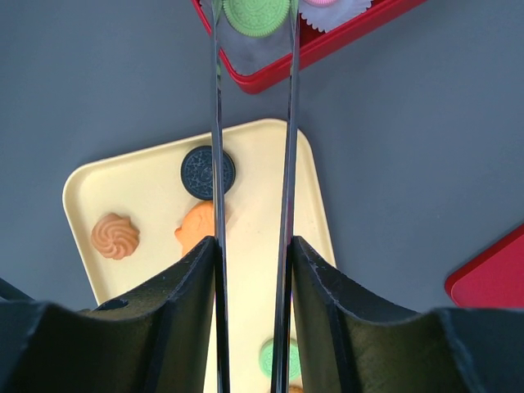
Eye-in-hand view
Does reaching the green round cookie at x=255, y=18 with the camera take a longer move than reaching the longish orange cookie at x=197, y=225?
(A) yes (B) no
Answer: B
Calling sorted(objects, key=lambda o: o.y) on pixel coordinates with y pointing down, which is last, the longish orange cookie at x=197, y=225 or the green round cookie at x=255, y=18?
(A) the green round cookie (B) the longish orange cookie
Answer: B
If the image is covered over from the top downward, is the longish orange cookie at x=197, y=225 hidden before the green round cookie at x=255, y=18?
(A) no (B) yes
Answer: A
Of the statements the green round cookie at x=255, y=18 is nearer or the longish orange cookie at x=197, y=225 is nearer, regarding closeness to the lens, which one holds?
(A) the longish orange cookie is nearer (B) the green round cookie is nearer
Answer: B
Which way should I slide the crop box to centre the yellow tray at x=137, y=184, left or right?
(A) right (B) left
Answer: B
